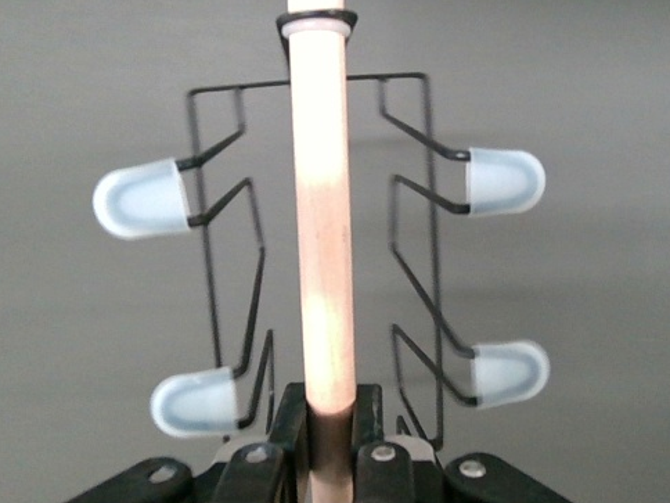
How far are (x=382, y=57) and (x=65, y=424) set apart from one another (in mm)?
521

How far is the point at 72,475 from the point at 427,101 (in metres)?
0.57

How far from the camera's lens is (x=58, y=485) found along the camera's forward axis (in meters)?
0.63

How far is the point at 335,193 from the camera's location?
0.441 ft

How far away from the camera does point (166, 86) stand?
523 mm

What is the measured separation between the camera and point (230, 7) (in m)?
0.50

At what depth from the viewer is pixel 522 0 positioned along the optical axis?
0.49 metres

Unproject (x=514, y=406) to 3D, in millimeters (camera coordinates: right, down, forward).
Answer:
(201, 174, 594)

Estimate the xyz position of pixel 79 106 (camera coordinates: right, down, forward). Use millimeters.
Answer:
(-247, -142, 530)

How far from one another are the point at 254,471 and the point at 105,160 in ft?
1.62

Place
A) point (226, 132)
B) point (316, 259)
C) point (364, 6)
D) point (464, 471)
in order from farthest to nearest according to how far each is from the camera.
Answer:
point (226, 132) > point (364, 6) > point (316, 259) > point (464, 471)

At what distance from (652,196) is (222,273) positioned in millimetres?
455

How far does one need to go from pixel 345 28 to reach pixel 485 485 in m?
0.11

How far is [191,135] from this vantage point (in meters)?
0.53

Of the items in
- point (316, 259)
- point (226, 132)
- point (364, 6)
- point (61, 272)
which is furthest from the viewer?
point (61, 272)

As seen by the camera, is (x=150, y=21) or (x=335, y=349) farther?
(x=150, y=21)

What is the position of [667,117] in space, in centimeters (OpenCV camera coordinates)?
(33.5, -13.5, 51.4)

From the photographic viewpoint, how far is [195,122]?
52.8cm

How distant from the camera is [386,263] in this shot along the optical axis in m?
0.56

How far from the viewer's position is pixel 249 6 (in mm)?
503

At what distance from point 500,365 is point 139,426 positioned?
542 mm

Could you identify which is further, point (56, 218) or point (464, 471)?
point (56, 218)

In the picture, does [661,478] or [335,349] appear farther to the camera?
[661,478]
